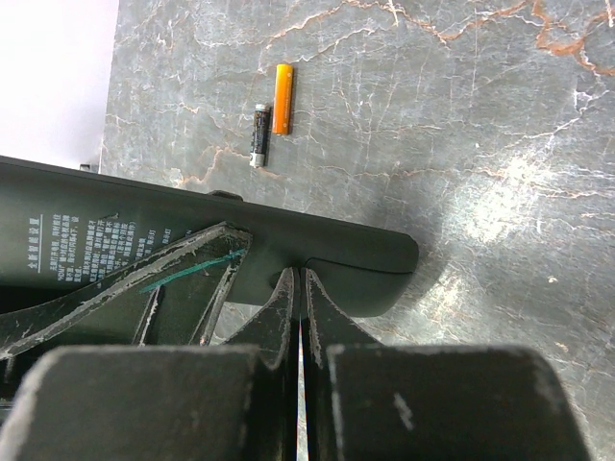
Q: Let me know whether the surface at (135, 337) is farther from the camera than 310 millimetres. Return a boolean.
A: False
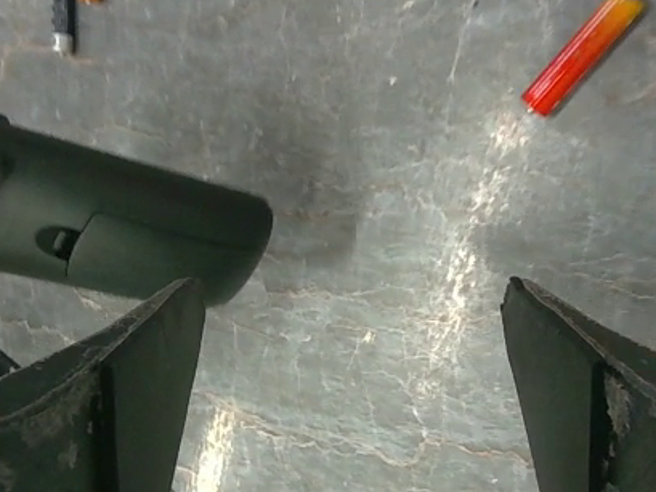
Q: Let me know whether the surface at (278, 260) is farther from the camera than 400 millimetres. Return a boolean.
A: False
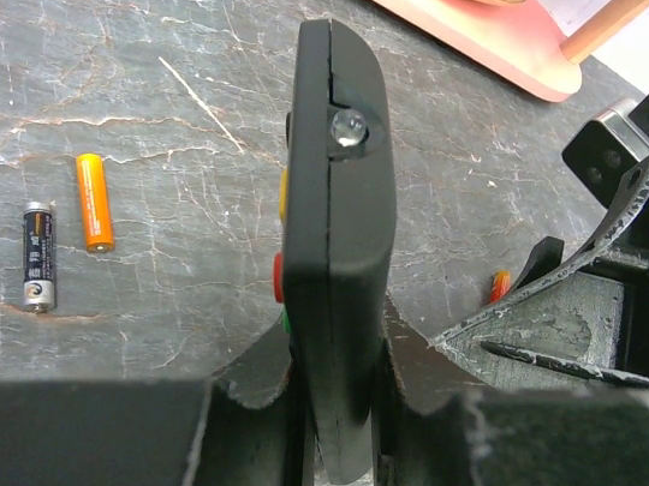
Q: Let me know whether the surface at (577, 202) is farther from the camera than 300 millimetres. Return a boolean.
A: True
